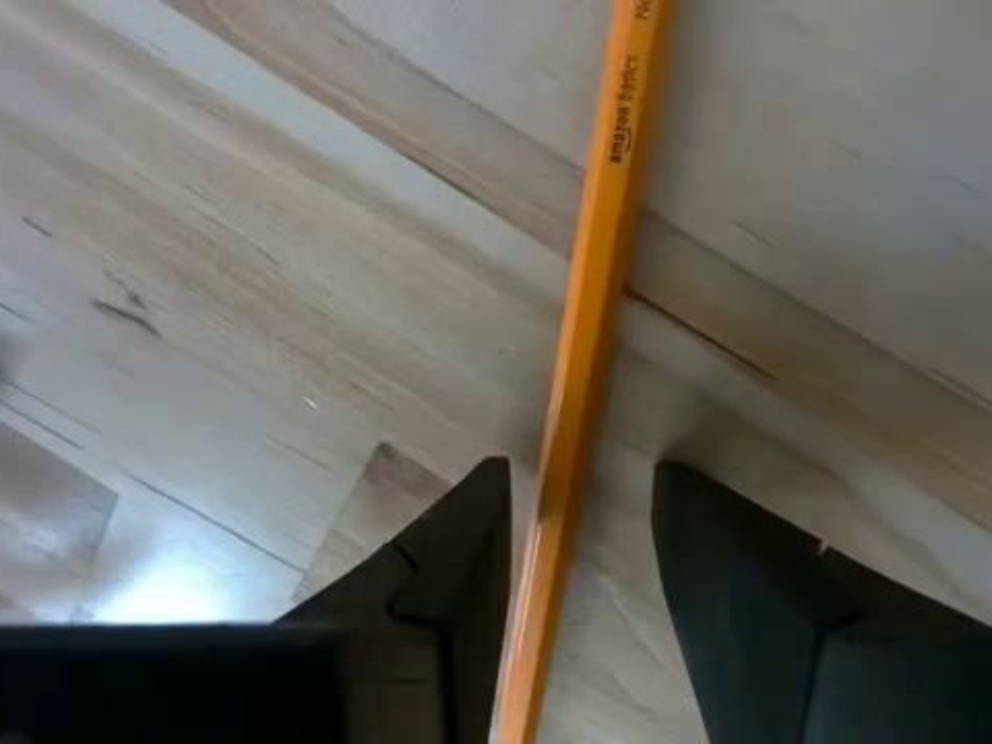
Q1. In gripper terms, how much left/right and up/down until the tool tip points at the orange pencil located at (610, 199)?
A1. 0.0 cm right and 4.7 cm up.

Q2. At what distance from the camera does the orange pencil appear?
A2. Approx. 9.2 cm.

